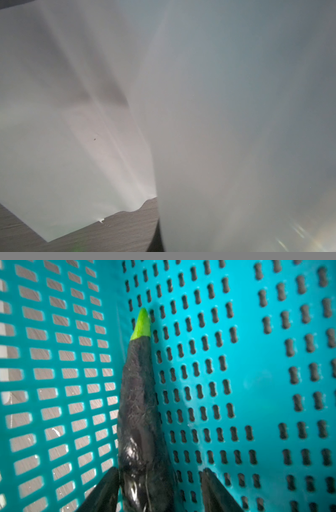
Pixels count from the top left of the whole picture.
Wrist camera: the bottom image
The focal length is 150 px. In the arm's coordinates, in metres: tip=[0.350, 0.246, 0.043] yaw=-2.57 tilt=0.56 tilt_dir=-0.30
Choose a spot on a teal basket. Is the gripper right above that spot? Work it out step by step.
Teal basket: pixel (256, 372)
Going straight down, the gripper lands at: (167, 471)
Error right in the image ~ 0.053 m
Error up in the image ~ 0.062 m
Image right, in the arm's axes = (cos(yaw), sin(yaw)) = (cos(-2.57), sin(-2.57)) = (-0.841, -0.541)
Image up, in the arm's axes = (-sin(yaw), cos(yaw)) = (0.541, -0.841)
Move = error right * image right + error up * image up = 0.053 * (-0.841, -0.541) + 0.062 * (0.541, -0.841) = (-0.011, -0.081) m
New position = tip + move = (0.350, 0.246) + (-0.011, -0.081) = (0.339, 0.165) m
Distance to move = sqrt((-0.011)**2 + (-0.081)**2) = 0.082 m
Lined up (within 0.02 m)? 0.082 >= 0.02, so no
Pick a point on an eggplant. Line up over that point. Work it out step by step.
Eggplant: pixel (140, 407)
Going straight down, the gripper lands at: (167, 471)
Error right in the image ~ -0.020 m
Error up in the image ~ 0.040 m
Image right, in the arm's axes = (cos(yaw), sin(yaw)) = (cos(-2.57), sin(-2.57)) = (-0.841, -0.541)
Image up, in the arm's axes = (-sin(yaw), cos(yaw)) = (0.541, -0.841)
Move = error right * image right + error up * image up = -0.020 * (-0.841, -0.541) + 0.040 * (0.541, -0.841) = (0.038, -0.023) m
New position = tip + move = (0.350, 0.246) + (0.038, -0.023) = (0.388, 0.223) m
Distance to move = sqrt(0.038**2 + (-0.023)**2) = 0.044 m
Lined up already (within 0.02 m)? 0.044 >= 0.02, so no
